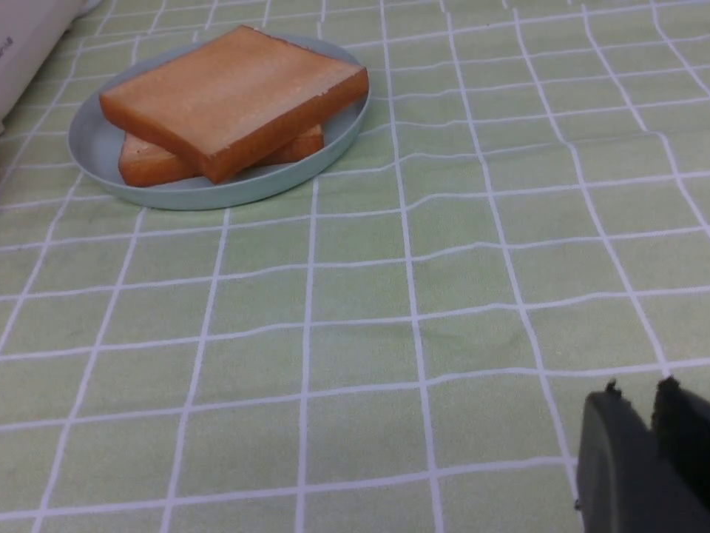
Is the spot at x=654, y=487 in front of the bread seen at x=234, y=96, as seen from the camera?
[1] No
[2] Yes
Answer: 2
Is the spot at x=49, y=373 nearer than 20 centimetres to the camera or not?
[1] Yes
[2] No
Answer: 2
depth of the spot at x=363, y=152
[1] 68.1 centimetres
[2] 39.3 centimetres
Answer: 2
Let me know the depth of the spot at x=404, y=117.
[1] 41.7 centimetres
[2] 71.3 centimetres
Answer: 1
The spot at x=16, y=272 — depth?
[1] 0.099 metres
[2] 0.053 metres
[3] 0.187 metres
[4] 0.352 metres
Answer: 4
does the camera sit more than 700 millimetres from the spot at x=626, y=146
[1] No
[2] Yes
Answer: 1
